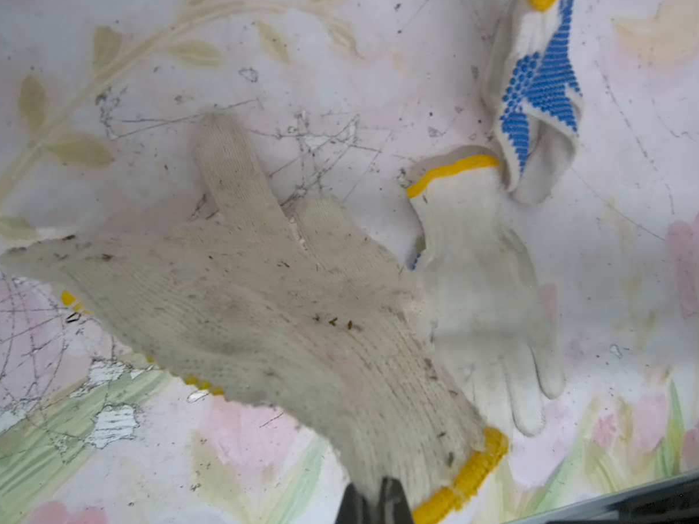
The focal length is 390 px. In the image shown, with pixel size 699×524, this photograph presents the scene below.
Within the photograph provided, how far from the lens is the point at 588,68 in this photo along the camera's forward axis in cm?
30.1

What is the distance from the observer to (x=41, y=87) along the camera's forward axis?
0.690 ft

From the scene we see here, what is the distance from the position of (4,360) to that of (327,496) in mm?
206

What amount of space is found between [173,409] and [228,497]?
0.222 ft

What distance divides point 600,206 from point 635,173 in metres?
0.045

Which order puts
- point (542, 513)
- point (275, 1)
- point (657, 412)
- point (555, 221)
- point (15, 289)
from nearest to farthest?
1. point (15, 289)
2. point (275, 1)
3. point (555, 221)
4. point (542, 513)
5. point (657, 412)

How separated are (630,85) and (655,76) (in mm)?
29

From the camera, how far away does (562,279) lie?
311 mm

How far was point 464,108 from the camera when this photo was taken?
27.5 cm

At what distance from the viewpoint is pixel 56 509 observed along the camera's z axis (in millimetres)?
224

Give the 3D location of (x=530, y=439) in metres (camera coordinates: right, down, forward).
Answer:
(0.156, 0.143, 0.316)

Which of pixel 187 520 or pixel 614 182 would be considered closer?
pixel 187 520

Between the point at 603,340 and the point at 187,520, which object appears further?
the point at 603,340

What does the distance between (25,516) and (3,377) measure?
0.076 meters

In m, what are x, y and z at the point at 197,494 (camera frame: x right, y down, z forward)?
(-0.096, 0.139, 0.244)

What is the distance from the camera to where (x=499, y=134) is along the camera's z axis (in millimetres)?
229

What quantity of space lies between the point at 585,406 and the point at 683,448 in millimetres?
154

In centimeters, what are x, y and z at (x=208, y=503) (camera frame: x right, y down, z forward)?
(-9.0, 14.6, 24.7)

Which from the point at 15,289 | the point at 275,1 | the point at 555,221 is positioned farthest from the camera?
the point at 555,221

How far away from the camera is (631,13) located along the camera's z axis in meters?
0.308

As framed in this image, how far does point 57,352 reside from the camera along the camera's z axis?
0.719 feet

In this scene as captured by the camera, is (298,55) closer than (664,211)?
Yes

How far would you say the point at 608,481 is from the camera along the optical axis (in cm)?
34.6
